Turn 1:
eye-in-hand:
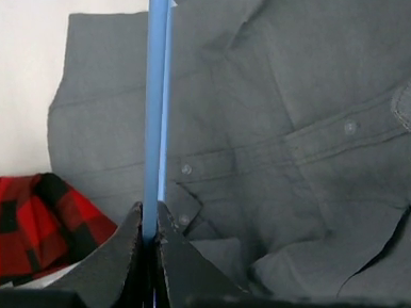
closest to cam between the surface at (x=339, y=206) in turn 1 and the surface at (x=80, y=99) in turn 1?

Should be the surface at (x=339, y=206) in turn 1.

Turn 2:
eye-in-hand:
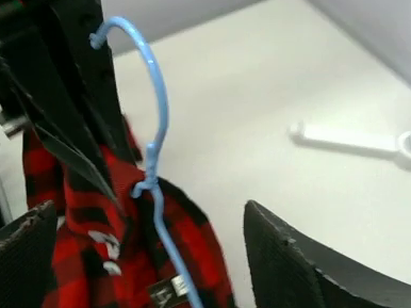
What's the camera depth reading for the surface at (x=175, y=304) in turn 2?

Its depth is about 241 mm.

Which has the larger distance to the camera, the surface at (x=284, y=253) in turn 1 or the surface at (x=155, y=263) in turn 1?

The surface at (x=284, y=253) in turn 1 is deeper.

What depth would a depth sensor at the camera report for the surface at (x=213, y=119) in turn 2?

The depth is 724 mm.

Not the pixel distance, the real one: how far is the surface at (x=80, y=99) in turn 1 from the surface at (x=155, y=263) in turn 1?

Roughly 422 mm.

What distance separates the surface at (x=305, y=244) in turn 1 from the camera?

Roughly 373 mm.

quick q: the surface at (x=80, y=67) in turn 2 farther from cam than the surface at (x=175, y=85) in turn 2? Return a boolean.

false

